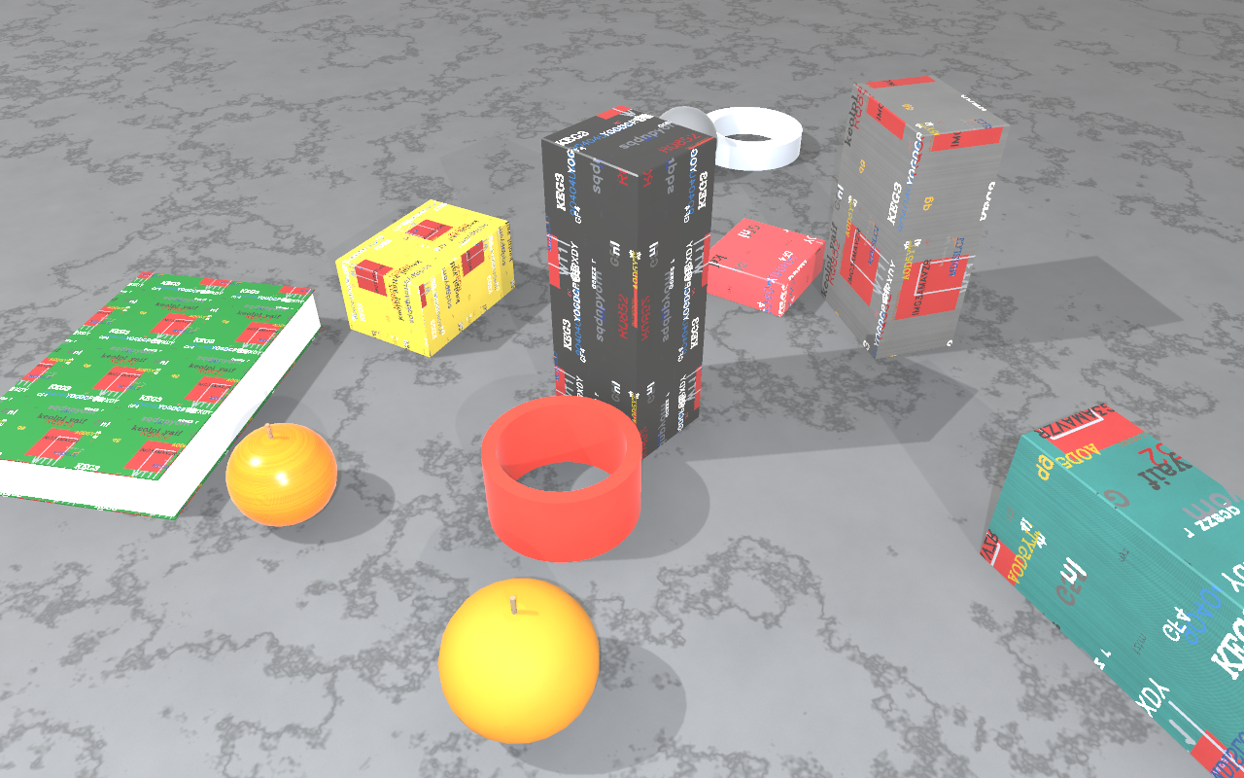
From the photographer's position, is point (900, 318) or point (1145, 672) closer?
point (1145, 672)

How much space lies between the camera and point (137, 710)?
1.495 feet

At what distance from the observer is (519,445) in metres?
0.57

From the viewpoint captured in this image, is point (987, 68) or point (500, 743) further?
point (987, 68)

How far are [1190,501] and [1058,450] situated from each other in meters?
0.06

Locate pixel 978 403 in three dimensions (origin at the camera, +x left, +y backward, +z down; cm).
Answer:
(-24.8, -64.2, 1.0)

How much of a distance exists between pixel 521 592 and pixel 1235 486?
1.500 feet

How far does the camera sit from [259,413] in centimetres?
63.5

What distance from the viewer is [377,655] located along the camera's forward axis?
0.48 meters

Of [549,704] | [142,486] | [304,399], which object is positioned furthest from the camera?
[304,399]

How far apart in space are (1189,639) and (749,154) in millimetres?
627

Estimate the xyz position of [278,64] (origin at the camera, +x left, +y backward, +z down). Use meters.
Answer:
(0.441, -1.183, -0.416)

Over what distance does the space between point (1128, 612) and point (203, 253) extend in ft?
2.44

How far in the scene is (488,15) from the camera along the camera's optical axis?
1.35 metres

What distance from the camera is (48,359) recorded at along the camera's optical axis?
62.8 cm

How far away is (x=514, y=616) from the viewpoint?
1.359ft

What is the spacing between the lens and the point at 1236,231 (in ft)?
2.73
